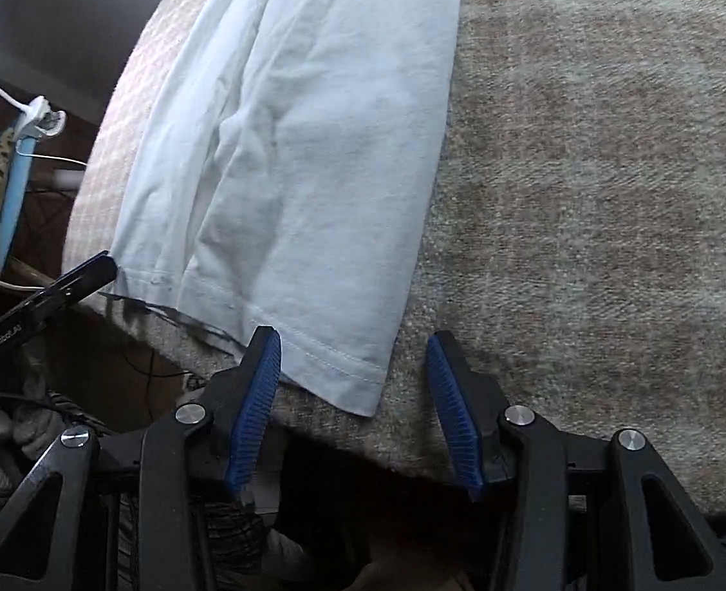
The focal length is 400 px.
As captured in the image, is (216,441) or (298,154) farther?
(298,154)

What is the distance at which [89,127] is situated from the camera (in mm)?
1252

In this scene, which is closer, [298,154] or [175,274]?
[298,154]

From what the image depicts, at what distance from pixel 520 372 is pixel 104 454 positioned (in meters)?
0.11

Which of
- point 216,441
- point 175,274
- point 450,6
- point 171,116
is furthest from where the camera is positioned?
point 171,116

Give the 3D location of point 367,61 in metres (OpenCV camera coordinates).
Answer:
(0.003, -0.100, 0.151)

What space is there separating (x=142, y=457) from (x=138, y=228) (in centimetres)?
21.2

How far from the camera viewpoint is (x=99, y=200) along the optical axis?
1.035ft

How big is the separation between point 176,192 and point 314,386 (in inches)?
5.90

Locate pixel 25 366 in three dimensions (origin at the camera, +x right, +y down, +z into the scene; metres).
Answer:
(-0.257, 0.067, 0.222)

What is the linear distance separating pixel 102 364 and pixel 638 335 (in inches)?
47.80

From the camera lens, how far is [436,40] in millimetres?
133

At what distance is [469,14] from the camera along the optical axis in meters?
0.13

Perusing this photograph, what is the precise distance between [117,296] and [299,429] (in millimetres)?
167

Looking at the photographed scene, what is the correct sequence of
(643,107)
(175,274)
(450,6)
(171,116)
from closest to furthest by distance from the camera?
(643,107) < (450,6) < (175,274) < (171,116)

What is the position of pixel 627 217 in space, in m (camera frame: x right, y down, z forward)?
(0.081, -0.021, 0.100)

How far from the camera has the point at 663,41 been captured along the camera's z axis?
0.09 metres

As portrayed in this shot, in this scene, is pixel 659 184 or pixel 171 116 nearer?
pixel 659 184

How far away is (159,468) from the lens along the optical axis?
64 mm

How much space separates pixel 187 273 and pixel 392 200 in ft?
0.38

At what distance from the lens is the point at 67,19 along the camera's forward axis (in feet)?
2.31

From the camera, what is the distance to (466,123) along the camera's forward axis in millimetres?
131

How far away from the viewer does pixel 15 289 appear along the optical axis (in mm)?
487
